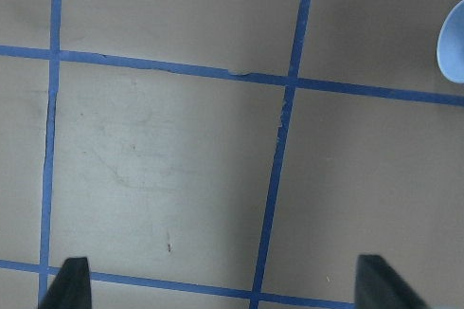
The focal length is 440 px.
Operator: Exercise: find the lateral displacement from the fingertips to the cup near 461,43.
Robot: 0.236 metres to the right
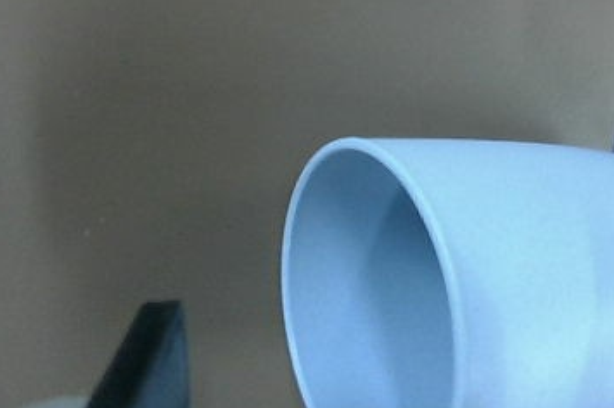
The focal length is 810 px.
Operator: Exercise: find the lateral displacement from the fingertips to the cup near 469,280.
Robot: 0.011 metres to the right
